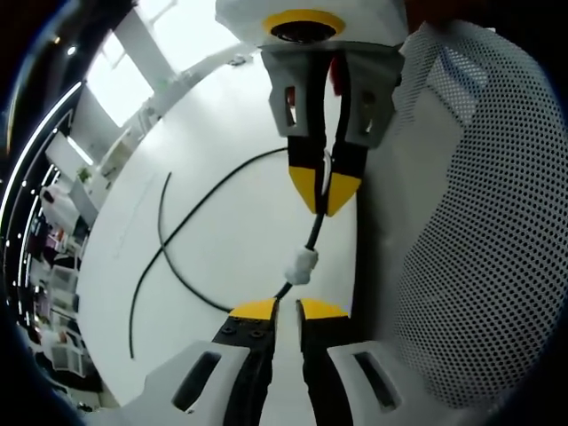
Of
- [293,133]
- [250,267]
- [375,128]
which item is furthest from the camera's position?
[250,267]

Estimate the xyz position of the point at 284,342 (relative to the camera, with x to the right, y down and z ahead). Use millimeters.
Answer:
(-3, 135, 169)

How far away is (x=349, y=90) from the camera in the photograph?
0.081 m

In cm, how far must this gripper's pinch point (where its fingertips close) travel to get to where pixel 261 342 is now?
5.1

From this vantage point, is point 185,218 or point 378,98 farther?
point 185,218

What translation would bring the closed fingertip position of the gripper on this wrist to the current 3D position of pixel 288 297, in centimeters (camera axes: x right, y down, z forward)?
(-0.2, 3.2, 7.8)

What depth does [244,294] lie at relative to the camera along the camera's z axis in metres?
0.211

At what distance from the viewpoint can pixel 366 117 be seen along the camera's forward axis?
86 mm

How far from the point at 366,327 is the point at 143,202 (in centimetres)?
58.4

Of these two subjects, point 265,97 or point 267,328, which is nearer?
point 267,328

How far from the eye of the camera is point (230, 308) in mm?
206

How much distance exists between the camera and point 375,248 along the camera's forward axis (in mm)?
190

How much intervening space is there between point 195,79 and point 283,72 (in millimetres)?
2764

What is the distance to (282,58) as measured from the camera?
0.076 m

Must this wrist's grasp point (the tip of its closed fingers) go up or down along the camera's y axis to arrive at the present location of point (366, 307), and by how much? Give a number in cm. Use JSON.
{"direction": "down", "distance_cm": 3.6}

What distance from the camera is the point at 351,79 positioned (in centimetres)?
7.3

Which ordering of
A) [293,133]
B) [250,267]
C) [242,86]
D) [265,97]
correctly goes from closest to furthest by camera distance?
[293,133] → [250,267] → [265,97] → [242,86]

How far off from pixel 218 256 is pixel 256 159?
185 millimetres

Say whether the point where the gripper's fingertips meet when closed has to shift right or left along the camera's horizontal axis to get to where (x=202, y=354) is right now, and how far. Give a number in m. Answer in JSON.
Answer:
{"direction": "left", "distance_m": 0.036}

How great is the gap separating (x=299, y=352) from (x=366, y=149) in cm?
19.5

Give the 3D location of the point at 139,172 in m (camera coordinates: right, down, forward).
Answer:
(-0.602, -0.175, 0.577)

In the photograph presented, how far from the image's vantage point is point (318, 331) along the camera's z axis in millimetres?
74

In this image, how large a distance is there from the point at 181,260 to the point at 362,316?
27.5 cm

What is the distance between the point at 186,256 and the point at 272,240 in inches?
6.02

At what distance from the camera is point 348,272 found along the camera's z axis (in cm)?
18.7

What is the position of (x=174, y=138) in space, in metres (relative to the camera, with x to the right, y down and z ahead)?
(-0.436, -0.296, 0.586)

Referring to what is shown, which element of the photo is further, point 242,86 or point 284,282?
point 242,86
